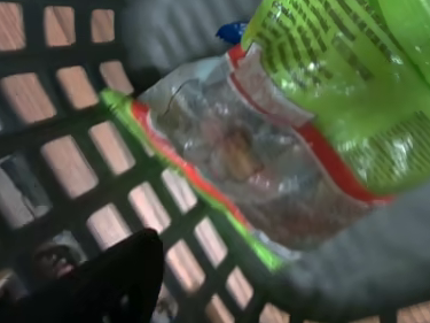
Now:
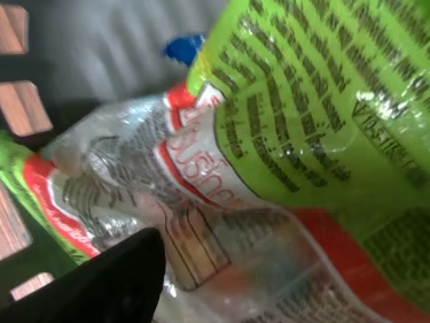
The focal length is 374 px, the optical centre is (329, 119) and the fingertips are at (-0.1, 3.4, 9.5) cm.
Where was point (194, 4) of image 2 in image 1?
[225, 0]
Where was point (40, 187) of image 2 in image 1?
[143, 120]
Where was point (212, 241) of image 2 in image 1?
[251, 153]
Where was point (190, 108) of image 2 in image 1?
[243, 57]
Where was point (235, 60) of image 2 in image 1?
[270, 26]
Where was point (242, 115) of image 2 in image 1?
[275, 52]
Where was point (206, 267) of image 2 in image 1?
[249, 169]
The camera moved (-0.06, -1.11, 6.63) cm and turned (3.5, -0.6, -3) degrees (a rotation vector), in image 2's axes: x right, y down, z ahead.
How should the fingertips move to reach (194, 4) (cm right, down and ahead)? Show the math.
In image 1: (225, 0)
Lens distortion: small
Corrected for the turn = (225, 0) rotated by (-3.5, 0.6, 3) degrees = (237, 20)
Disparity in x = 237 - 194 = 43 px
Pixels from centre = 237 - 329 = -92 px
Depth = (focal length * move right - pixels from centre * move ahead) / disparity = (374 * (-0.06) - (-92) * 6.63) / 43 = (-22.44 - (-609.96)) / 43 = 587.52 / 43 = 13.7 cm
Right of the camera = (x - centre x) * depth / focal length = (194 - 329) * 13.7 / 374 = -4.9 cm
Down from the camera = (y - centre y) * depth / focal length = (4 - 119) * 13.7 / 374 = -4.2 cm
Offset = (right, down, depth) - fingertips = (-4.9, -4.2, 13.7) - (-0.1, 3.4, 9.5) = (-4.8, -7.6, 4.2) cm
If I closed now, would that point be between the fingertips? no
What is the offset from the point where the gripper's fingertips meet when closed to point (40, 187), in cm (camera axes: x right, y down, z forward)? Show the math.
In image 1: (143, 120)
Lens distortion: small
Corrected for the turn = (143, 120) rotated by (-3.5, 0.6, 3) degrees = (147, 133)
Disparity in x = 147 - 40 = 107 px
Pixels from centre = 147 - 329 = -182 px
Depth = (focal length * move right - pixels from centre * move ahead) / disparity = (374 * (-0.06) - (-182) * 6.63) / 107 = (-22.44 - (-1206.66)) / 107 = 1184.22 / 107 = 11.1 cm
Right of the camera = (x - centre x) * depth / focal length = (40 - 329) * 11.1 / 374 = -8.6 cm
Down from the camera = (y - centre y) * depth / focal length = (187 - 119) * 11.1 / 374 = 2.0 cm
Offset = (right, down, depth) - fingertips = (-8.6, 2.0, 11.1) - (-0.1, 3.4, 9.5) = (-8.5, -1.4, 1.6) cm
If I closed now, would that point be between the fingertips? no
